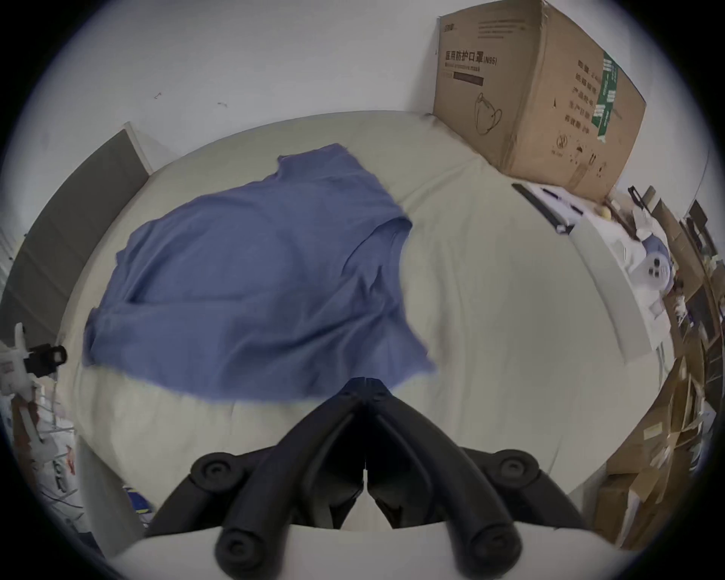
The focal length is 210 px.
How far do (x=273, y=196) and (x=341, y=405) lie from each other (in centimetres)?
36.0

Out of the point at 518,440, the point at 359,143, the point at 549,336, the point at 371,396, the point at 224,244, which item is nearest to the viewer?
the point at 371,396

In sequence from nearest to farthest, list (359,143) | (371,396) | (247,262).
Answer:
(371,396) < (247,262) < (359,143)

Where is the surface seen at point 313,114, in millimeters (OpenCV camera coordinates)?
(-207, -745, 696)

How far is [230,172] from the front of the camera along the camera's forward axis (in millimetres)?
419

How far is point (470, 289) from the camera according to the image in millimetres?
223

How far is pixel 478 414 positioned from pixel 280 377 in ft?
0.607

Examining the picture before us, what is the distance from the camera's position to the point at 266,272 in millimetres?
244

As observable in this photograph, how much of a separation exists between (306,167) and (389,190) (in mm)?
189

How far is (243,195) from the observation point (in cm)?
34.6

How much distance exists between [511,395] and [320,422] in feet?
0.628

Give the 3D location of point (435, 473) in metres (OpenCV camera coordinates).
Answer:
(0.020, 0.050, 0.042)

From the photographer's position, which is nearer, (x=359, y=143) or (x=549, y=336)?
(x=549, y=336)

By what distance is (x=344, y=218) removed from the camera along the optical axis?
0.286 m

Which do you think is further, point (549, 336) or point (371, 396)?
point (549, 336)

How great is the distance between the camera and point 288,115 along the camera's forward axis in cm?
68.8

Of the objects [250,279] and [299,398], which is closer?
[299,398]

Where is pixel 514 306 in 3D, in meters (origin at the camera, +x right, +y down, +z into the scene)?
(0.178, 0.019, 0.210)

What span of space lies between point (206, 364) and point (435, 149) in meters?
0.604

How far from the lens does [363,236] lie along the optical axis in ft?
0.872

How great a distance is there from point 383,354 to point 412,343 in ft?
0.097

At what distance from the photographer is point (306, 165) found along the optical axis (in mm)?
388

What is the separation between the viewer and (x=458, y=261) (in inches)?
9.66
